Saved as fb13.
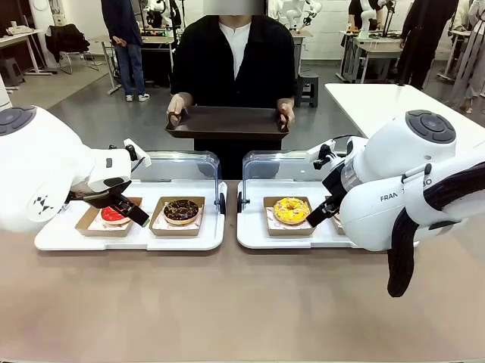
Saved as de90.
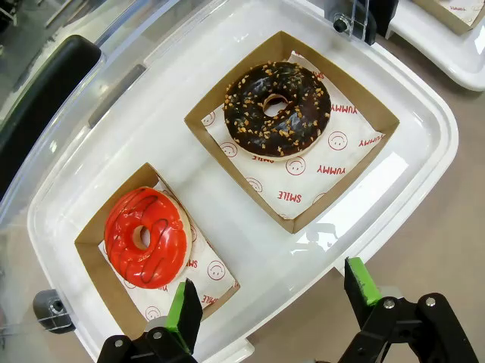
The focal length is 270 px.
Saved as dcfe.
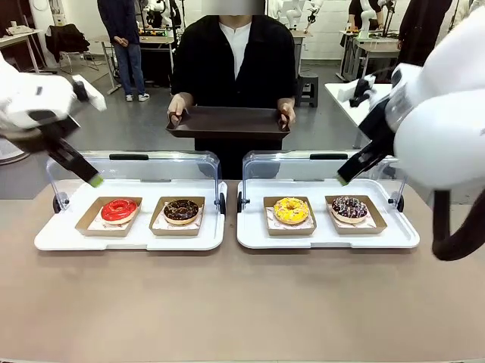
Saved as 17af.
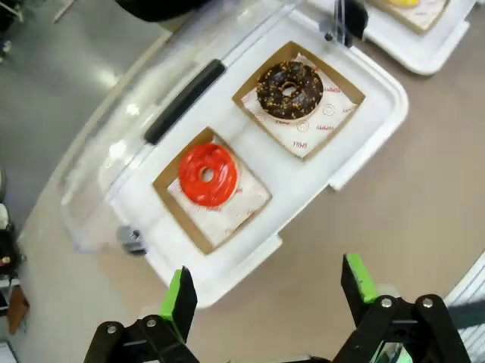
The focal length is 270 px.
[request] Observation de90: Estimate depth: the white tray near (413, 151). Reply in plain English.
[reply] Estimated at 221 mm.
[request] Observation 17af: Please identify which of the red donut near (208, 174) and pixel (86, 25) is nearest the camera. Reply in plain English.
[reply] The red donut near (208, 174), by the look of it.
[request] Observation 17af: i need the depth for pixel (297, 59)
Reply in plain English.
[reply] About 388 mm from the camera.
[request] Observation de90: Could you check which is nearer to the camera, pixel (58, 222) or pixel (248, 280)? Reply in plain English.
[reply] Pixel (248, 280) is nearer.
